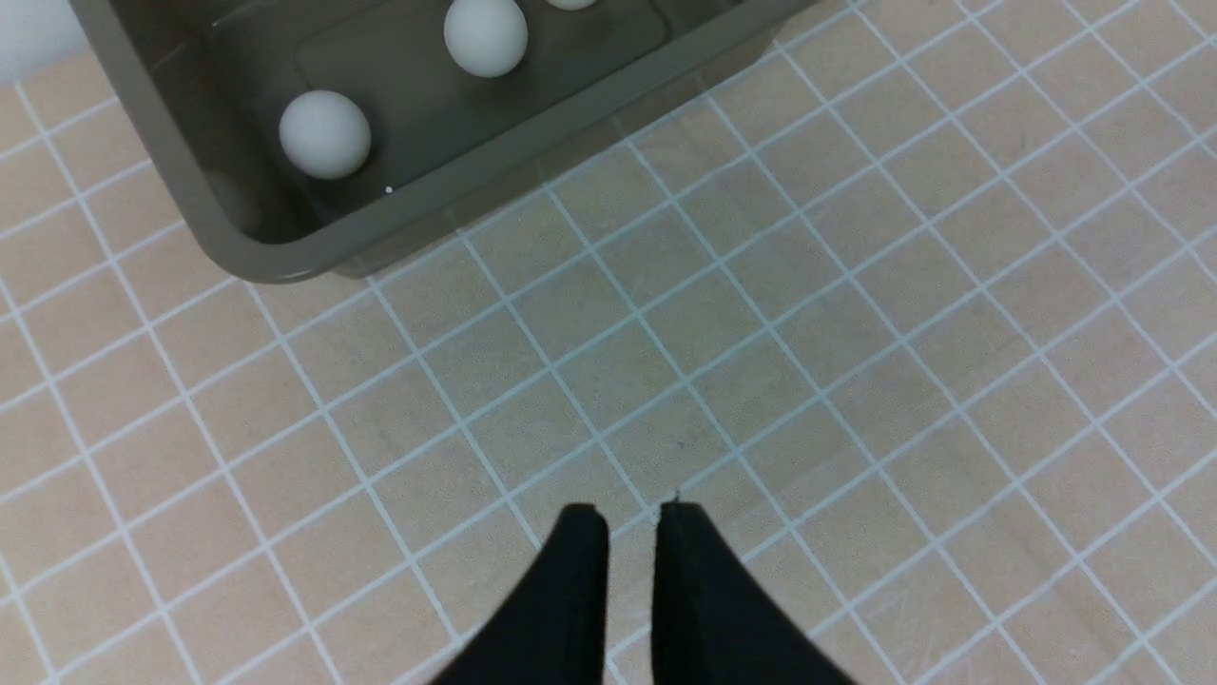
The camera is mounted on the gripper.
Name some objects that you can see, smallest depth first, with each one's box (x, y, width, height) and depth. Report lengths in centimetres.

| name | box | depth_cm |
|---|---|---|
| white ball | [280, 90, 91, 90] | 38.9 |
| dark gray tray | [72, 0, 736, 282] | 39.4 |
| white ball | [444, 0, 84, 78] | 40.6 |

